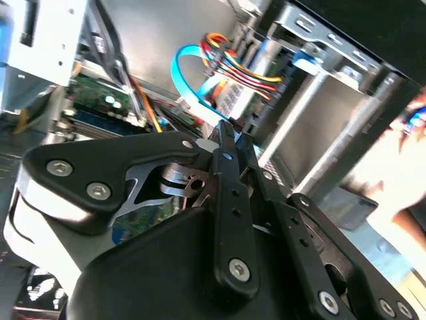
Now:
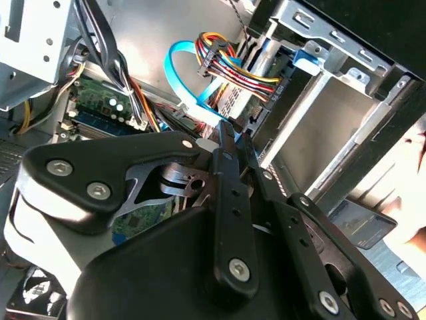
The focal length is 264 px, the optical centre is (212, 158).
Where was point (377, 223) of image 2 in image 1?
[361, 206]
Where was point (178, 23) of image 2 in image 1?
[173, 20]
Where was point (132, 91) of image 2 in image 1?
[132, 89]
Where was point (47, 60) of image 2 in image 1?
[60, 64]
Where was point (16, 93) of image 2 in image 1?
[23, 95]
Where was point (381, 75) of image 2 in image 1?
[371, 72]
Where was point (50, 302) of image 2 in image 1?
[56, 298]
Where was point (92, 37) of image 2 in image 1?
[95, 37]
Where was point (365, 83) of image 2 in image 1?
[358, 80]
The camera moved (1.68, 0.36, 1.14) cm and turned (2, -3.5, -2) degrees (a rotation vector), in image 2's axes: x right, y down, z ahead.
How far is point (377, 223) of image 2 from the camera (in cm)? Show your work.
Match in image 1: (361, 206)
Lens distortion: small
Without the rotation = (361, 206) rotated by (-2, 3.5, 2) degrees = (382, 223)
Shift in x = 382 - 377 = 5 px, too small to triangulate
Depth by eye ~ 45.7 cm
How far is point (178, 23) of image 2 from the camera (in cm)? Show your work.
Match in image 1: (173, 20)
Lens distortion: small
Without the rotation = (173, 20) rotated by (-2, 3.5, 2) degrees = (194, 31)
Shift in x = 194 - 178 = 16 px
Pixels from centre = 194 - 212 = -18 px
Depth = (focal length * move right - pixels from centre * move ahead) / shift = (264 * 1.68 - (-18) * 1.14) / 16 = (443.52 - (-20.52)) / 16 = 464.04 / 16 = 29.0 cm
